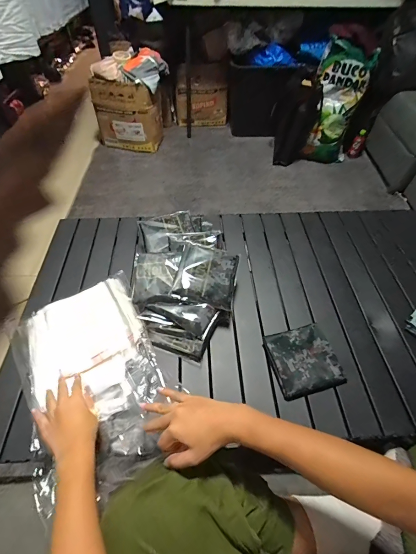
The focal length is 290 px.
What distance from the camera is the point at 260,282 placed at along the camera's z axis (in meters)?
0.694

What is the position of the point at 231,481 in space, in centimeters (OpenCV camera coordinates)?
(3.4, 29.3, 40.8)

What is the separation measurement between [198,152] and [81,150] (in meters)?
0.795

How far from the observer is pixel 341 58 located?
4.659ft

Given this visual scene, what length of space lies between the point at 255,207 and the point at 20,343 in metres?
1.412

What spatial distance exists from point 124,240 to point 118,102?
4.349 feet

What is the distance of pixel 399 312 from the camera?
63.8 cm

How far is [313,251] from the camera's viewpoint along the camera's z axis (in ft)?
2.496

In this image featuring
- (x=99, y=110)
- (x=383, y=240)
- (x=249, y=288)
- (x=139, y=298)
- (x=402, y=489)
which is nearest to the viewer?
(x=402, y=489)

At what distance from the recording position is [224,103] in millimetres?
2035

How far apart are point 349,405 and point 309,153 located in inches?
60.07

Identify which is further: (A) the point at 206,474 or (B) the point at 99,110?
(B) the point at 99,110

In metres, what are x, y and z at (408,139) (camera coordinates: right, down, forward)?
(1.046, -0.716, 1.491)

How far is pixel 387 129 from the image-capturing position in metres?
1.611

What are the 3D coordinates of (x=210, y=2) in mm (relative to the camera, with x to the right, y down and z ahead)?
(13, -1422, 1477)

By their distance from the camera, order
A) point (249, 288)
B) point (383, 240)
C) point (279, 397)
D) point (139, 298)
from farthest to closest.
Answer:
1. point (383, 240)
2. point (249, 288)
3. point (139, 298)
4. point (279, 397)

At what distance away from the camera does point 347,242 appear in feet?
2.563

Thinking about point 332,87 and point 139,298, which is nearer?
point 139,298

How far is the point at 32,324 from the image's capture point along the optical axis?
1.947ft

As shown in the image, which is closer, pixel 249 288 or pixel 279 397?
pixel 279 397

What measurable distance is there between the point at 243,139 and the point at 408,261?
1584 millimetres

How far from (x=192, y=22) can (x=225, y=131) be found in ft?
2.294

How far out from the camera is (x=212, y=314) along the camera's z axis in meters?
0.581
